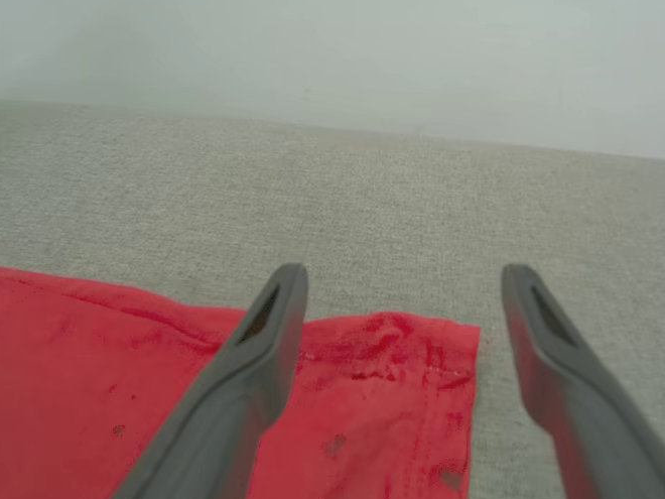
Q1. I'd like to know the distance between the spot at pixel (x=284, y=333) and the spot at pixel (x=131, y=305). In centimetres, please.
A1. 14.4 cm

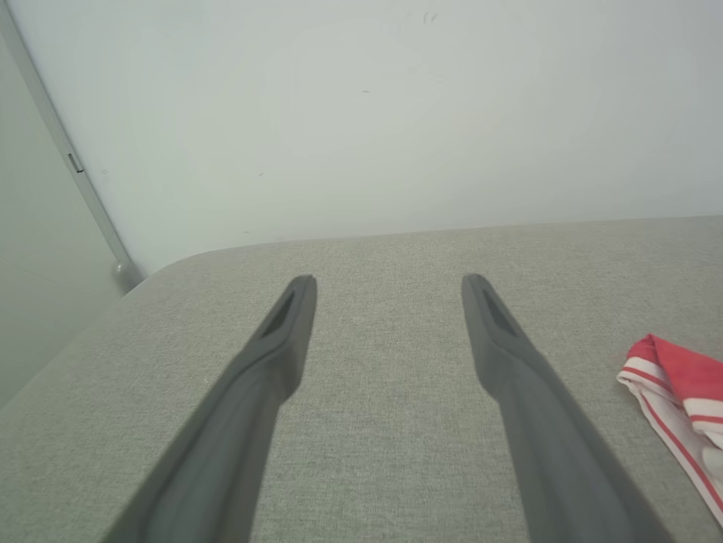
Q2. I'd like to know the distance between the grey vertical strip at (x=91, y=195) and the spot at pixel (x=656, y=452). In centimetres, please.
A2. 95.2 cm

